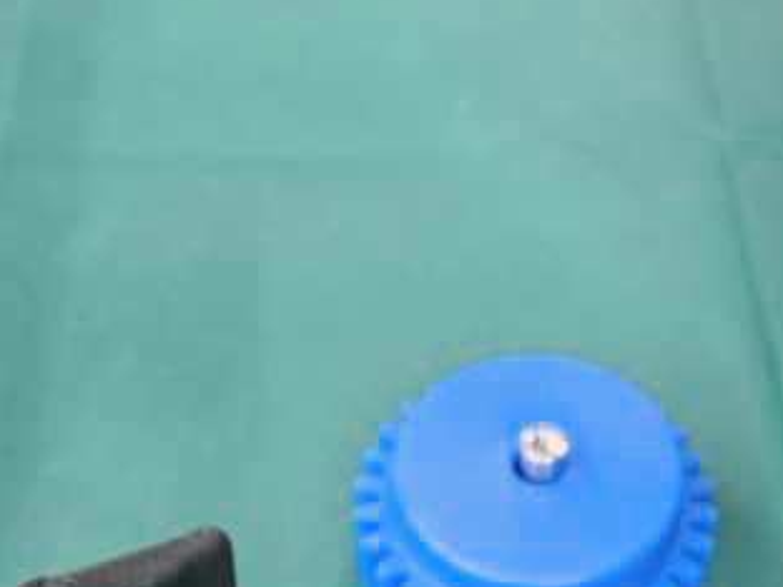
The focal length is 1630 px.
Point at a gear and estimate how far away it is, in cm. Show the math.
Position in the image: (535, 512)
Edge pixels: (357, 531), (713, 531)
Size in the image = 713 − 357 = 356 px
Physical size ≈ 8.9 cm
Depth = focal length × physical size ÷ size in the image = 1630 × 8.9 ÷ 356 = 40.8 cm
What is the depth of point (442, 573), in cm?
38.7
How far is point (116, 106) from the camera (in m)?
0.533
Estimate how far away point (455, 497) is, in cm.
39.0
